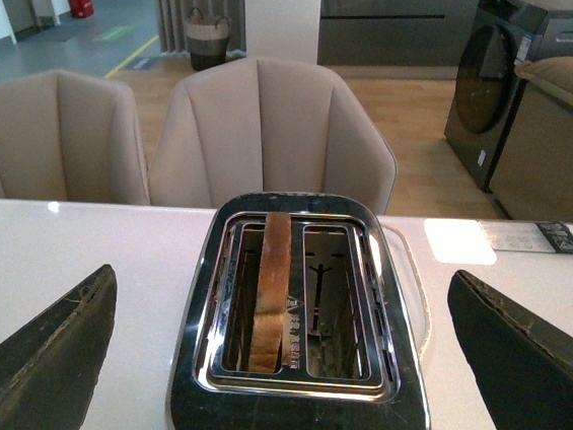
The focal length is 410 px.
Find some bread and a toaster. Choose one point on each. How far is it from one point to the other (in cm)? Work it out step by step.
Bread: at (277, 289), depth ≈ 24.9 cm
Toaster: at (296, 389), depth ≈ 22.4 cm
Gap in the image plane ≈ 5.1 cm
Depth gap = 24.9 - 22.4 = 2.5 cm
Straight-line distance = √(gap in the image plane² + depth gap²) = √(5.1² + 2.5²) = 5.7 cm
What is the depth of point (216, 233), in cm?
35.1
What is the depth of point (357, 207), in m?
0.369
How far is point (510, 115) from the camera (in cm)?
180.2
